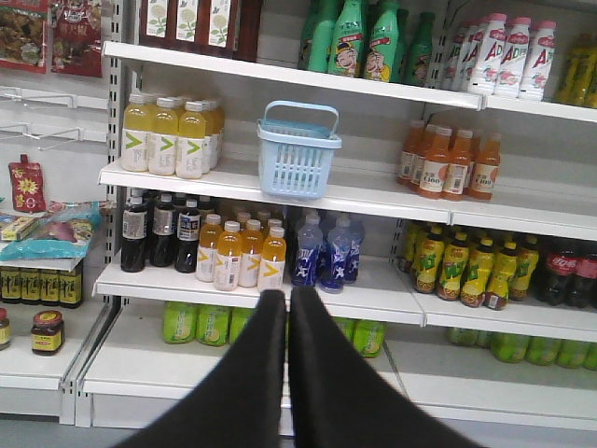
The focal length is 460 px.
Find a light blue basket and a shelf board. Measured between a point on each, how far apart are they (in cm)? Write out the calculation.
Light blue basket: at (297, 149), depth ~ 104.9 cm
Shelf board: at (378, 298), depth ~ 131.5 cm
Difference in the image plane ~ 45.7 cm
Depth difference = 131.5 - 104.9 = 26.6 cm
Distance = sqrt(difference in the image plane**2 + depth difference**2) = sqrt(45.7**2 + 26.6**2) = 52.9 cm
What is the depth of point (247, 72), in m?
1.041
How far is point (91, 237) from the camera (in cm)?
123.2
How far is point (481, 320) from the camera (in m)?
1.273
